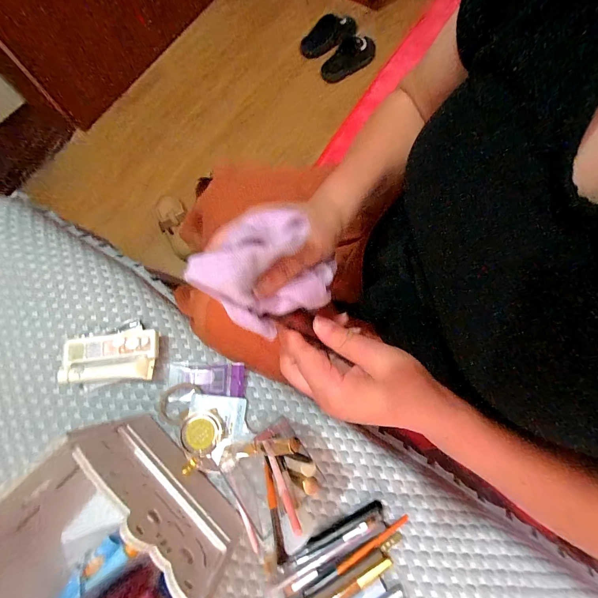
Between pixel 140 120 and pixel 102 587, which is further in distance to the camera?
pixel 140 120

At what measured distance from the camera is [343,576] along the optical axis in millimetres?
315

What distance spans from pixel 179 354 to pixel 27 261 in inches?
10.43

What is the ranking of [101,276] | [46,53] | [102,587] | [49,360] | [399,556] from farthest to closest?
[46,53] → [101,276] → [49,360] → [399,556] → [102,587]

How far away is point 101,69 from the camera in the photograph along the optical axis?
3.144 feet

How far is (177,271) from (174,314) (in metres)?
0.843

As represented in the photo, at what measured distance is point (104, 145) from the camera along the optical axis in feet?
3.372

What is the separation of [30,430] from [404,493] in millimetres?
470

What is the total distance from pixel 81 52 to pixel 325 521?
1.319m

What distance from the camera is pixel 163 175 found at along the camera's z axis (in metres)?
1.037

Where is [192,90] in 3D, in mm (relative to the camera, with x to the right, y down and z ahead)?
(-425, -830, 1149)

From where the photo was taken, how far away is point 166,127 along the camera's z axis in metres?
1.043

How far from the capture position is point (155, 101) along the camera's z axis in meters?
1.009

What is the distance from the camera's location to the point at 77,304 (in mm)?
403

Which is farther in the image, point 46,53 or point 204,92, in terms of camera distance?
point 204,92

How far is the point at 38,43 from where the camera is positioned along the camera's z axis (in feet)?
2.595

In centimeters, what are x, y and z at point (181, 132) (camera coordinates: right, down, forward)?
(-44.2, -62.3, 108.3)

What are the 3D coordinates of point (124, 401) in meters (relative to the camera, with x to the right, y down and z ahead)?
(-0.225, 0.133, 0.373)

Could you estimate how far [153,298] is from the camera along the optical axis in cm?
42.4

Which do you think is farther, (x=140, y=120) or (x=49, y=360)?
(x=140, y=120)

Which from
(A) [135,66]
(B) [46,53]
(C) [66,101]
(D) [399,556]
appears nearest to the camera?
(D) [399,556]

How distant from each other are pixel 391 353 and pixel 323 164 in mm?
1010

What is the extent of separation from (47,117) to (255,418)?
4.108 ft
